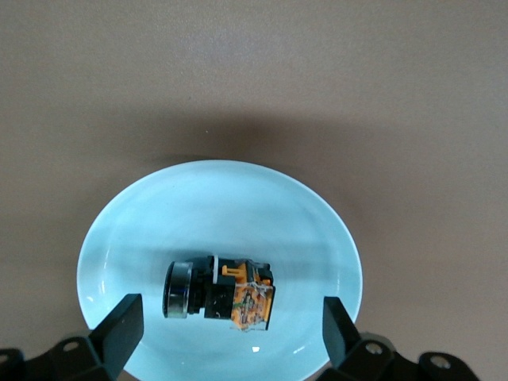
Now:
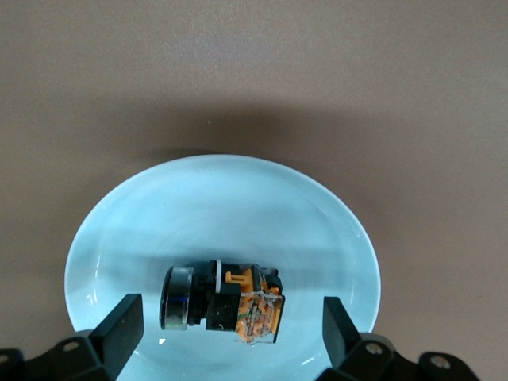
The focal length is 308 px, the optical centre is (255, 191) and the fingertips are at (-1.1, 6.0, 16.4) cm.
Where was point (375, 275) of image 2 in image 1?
[358, 268]
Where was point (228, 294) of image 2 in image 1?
[224, 285]
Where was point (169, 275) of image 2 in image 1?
[171, 269]
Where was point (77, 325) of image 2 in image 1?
[87, 315]
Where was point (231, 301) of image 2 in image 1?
[227, 291]
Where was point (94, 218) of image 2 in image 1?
[104, 218]
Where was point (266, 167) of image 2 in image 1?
[258, 171]
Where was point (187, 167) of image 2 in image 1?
[187, 171]
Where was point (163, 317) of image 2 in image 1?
[165, 306]
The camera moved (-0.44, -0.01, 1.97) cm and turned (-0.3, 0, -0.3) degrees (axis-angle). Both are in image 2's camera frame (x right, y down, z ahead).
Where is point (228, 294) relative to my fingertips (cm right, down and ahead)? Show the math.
In image 1: (224, 285)
Lens distortion: small
With the camera's turn undone = (224, 285) rotated by (0.3, 0, 0.3) degrees = (224, 283)
Disparity in y = 283 - 294 = -11 px
Pixels from centre = 283 - 191 = 92 px
Depth = (focal length * move down - pixels from centre * move ahead) / disparity = (308 * (-0.01) - 92 * 1.97) / (-11) = (-3.08 - 181.24) / (-11) = -184.32 / (-11) = 16.8 cm
Right of the camera = (x - centre x) * depth / focal length = (228 - 255) * 16.8 / 308 = -1.5 cm
Down from the camera = (y - centre y) * depth / focal length = (294 - 191) * 16.8 / 308 = 5.6 cm
Offset = (right, down, depth) - fingertips = (-1.5, 5.6, 16.8) - (-1.1, 6.0, 16.4) = (-0.4, -0.4, 0.4) cm
If I closed now, would that point be between the fingertips? yes
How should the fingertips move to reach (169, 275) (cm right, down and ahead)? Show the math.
In image 1: (171, 269)
Lens distortion: small
With the camera's turn undone = (171, 269) rotated by (0.3, 0, 0.3) degrees = (171, 267)
Disparity in y = 267 - 275 = -8 px, too small to triangulate
Depth: about 17.2 cm
Right of the camera = (x - centre x) * depth / focal length = (169 - 255) * 17.2 / 308 = -4.8 cm
Down from the camera = (y - centre y) * depth / focal length = (275 - 191) * 17.2 / 308 = 4.7 cm
Offset = (right, down, depth) - fingertips = (-4.8, 4.7, 17.2) - (-1.1, 6.0, 16.4) = (-3.7, -1.3, 0.8) cm
If I closed now, would that point be between the fingertips? maybe
